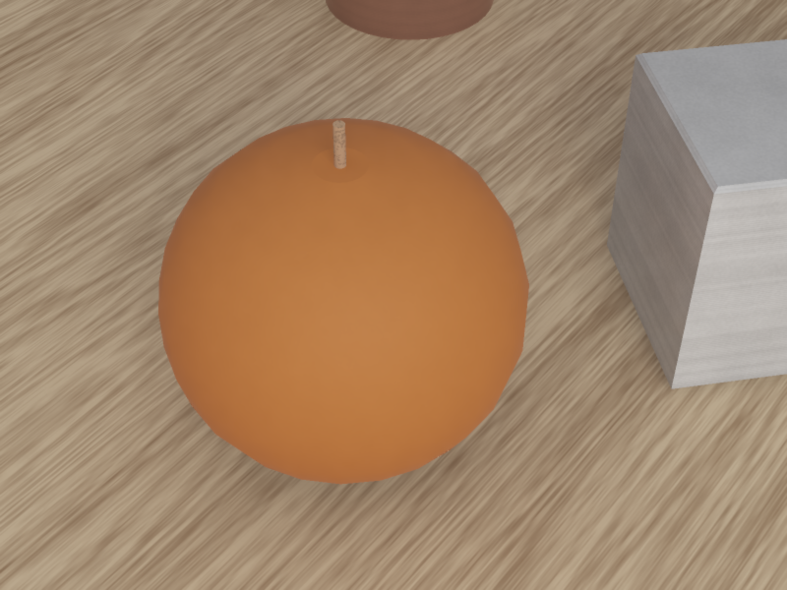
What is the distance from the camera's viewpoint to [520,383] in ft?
1.068

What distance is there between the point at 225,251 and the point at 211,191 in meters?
0.019

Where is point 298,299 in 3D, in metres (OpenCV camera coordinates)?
(-0.018, 0.001, 0.253)

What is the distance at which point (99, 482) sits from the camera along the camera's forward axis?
0.303m

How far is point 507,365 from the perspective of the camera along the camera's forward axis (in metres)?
0.277

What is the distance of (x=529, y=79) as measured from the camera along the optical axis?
0.424 metres

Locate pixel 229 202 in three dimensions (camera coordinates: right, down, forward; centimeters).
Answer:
(-3.3, -1.9, 26.7)

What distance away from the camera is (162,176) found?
386 mm

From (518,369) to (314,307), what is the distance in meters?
0.092

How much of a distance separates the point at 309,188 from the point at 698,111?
3.85 inches

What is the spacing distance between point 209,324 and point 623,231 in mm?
132

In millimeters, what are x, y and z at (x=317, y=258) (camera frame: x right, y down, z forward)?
(-15, -7, 254)

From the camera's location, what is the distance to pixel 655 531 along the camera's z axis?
0.293 m

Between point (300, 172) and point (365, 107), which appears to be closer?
point (300, 172)

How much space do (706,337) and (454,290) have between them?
3.27 inches

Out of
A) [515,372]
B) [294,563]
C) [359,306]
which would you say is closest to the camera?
[359,306]

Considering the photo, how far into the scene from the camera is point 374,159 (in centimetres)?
26.8

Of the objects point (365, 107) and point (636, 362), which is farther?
point (365, 107)

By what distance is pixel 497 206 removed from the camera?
27.9 centimetres

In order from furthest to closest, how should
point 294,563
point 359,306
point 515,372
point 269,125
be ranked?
point 269,125, point 515,372, point 294,563, point 359,306

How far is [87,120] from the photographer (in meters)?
0.407

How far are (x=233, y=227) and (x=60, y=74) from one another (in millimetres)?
190

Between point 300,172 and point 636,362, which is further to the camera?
point 636,362
